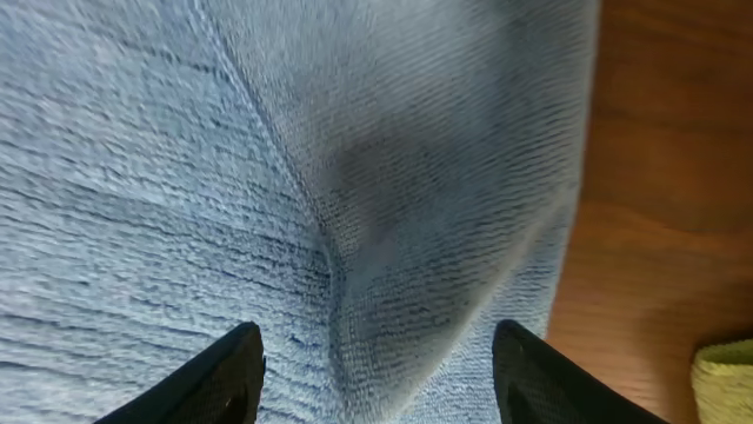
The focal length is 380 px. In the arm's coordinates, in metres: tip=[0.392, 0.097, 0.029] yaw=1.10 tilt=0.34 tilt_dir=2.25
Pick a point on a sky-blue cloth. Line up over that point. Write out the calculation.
Sky-blue cloth: pixel (291, 163)
Where the gripper would land: (359, 307)
Error right in the picture ≈ -0.022 m
Error up in the picture ≈ 0.046 m
Picture right, in the arm's axes = (cos(yaw), sin(yaw)) = (cos(1.10), sin(1.10)) = (0.454, 0.891)
Picture up, in the arm's axes = (-sin(yaw), cos(yaw)) = (-0.891, 0.454)
Move = error right × picture right + error up × picture up = -0.022 × (0.454, 0.891) + 0.046 × (-0.891, 0.454) = (-0.051, 0.001) m
Target = tip + move = (0.392, 0.097) + (-0.051, 0.001) = (0.341, 0.098) m
Length of the move = √((-0.051)² + 0.001²) = 0.051 m
Lined up to begin with (within 0.02 m)? 0.051 ≥ 0.02, so no
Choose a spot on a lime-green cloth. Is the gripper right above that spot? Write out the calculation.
Lime-green cloth: pixel (722, 365)
Where the gripper would land: (359, 307)
Error right in the picture ≈ 0.144 m
Error up in the picture ≈ -0.032 m
Picture right, in the arm's axes = (cos(yaw), sin(yaw)) = (cos(1.10), sin(1.10)) = (0.454, 0.891)
Picture up, in the arm's axes = (-sin(yaw), cos(yaw)) = (-0.891, 0.454)
Move = error right × picture right + error up × picture up = 0.144 × (0.454, 0.891) + (-0.032) × (-0.891, 0.454) = (0.094, 0.114) m
Target = tip + move = (0.392, 0.097) + (0.094, 0.114) = (0.486, 0.211) m
Length of the move = √(0.094² + 0.114²) = 0.148 m
Lined up (within 0.02 m)? 0.148 ≥ 0.02, so no
